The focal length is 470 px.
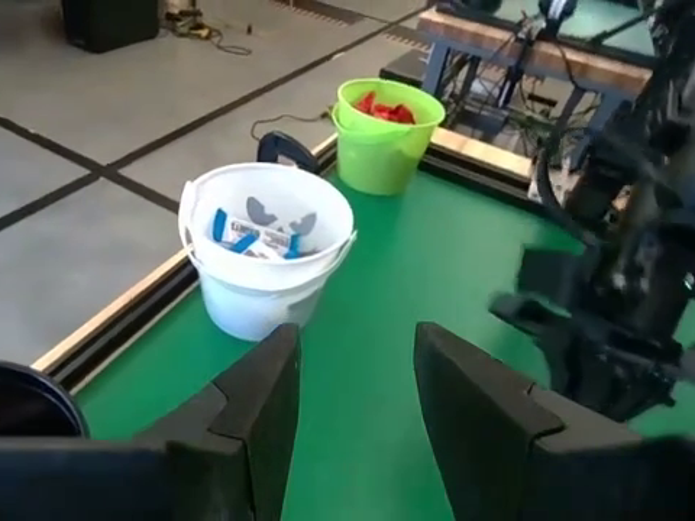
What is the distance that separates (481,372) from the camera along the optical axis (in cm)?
8.0

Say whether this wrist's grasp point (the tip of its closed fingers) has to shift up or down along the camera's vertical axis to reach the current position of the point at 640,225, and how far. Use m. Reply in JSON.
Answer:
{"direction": "up", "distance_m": 0.041}

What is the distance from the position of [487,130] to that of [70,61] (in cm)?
260.3

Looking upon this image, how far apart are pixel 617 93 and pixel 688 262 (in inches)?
56.79

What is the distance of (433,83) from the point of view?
1.716 m

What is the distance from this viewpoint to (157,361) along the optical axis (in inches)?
15.90

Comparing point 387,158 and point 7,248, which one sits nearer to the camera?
point 387,158

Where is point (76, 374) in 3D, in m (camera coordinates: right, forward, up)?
(-0.223, 0.369, -0.093)

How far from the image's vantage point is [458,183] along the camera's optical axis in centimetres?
73.1

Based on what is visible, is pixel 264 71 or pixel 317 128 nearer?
pixel 317 128

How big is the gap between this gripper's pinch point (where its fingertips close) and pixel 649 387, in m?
0.251

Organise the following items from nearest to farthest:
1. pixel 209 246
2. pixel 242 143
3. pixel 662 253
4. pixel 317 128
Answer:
pixel 662 253
pixel 209 246
pixel 242 143
pixel 317 128

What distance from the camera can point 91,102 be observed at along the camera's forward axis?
252.6 centimetres

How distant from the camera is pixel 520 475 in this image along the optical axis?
6.3 centimetres

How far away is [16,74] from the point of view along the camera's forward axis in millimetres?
2623

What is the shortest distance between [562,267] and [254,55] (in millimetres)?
3567

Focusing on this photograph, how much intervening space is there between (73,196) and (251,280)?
1879 millimetres

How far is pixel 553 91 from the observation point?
317.7 centimetres

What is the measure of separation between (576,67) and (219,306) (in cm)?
150.7

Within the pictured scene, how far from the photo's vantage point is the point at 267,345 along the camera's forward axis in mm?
91

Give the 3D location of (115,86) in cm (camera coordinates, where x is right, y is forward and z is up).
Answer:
(-138.5, 270.7, 104.0)

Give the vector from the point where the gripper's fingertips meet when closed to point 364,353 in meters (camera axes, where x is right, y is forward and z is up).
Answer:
(0.012, 0.343, -0.070)

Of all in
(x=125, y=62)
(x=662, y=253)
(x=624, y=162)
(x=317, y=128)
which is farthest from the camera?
(x=125, y=62)

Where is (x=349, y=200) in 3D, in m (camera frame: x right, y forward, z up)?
(0.002, 0.646, 0.082)

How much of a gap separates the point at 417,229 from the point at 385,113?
6.93 inches

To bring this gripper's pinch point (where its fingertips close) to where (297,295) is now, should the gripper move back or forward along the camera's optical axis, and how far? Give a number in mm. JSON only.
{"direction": "forward", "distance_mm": 291}

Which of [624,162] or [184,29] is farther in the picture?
[184,29]
